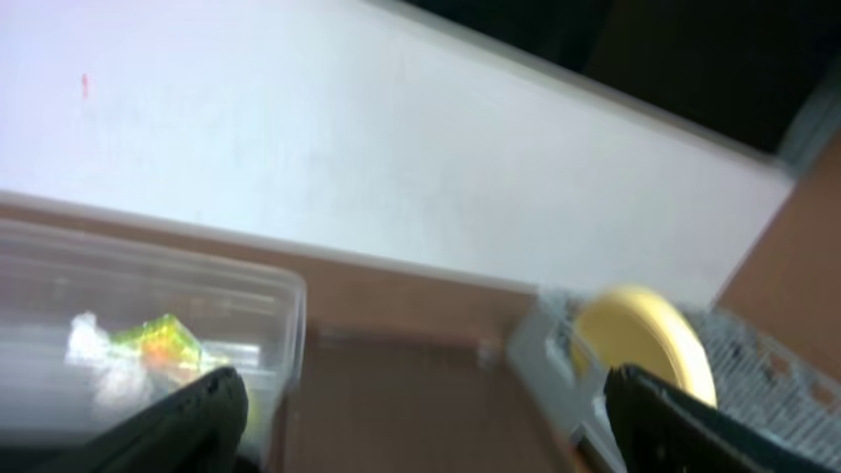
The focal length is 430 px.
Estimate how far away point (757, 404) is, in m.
0.647
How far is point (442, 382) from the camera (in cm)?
51.4
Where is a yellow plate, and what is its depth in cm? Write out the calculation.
Position in the image: (635, 330)
Edges: (583, 310), (705, 358)
Span in pixels = √((705 - 583)² + (358 - 310)²) = 131 px
Real span ≈ 13.5 cm
Distance from the camera = focal length × real span / span in pixels = 430 × 13.5 / 131 = 44.3 cm
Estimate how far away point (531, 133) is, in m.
0.689
